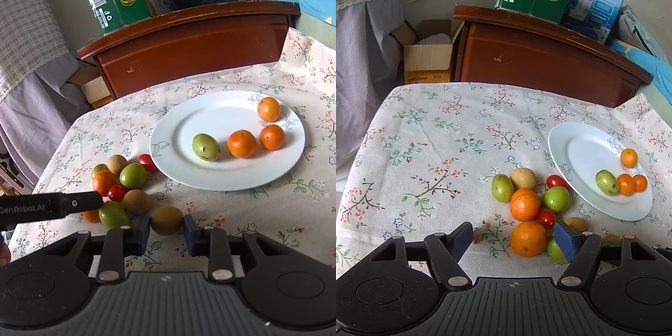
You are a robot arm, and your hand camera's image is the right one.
The 3D distance between the white plate at pixel (581, 149) and the cardboard box at pixel (428, 61) comes to forty-one centimetres.
The front-to-back separation from pixel (382, 303) back to the cardboard box at pixel (428, 61) is thirty-six centimetres.
From the viewpoint of this photo, the dark wooden cabinet at pixel (540, 59) is thirty-three centimetres away.
